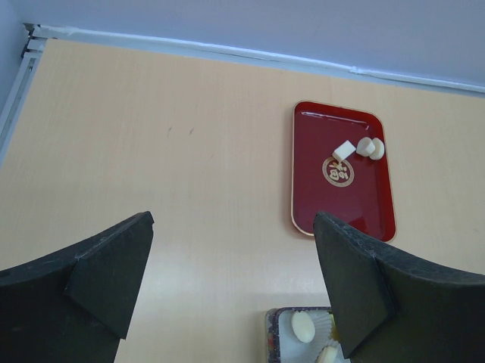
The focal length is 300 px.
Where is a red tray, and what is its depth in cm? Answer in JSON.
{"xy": [351, 189], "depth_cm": 48.0}
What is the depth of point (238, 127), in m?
0.489
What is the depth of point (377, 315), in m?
0.082
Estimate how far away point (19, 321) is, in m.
0.063
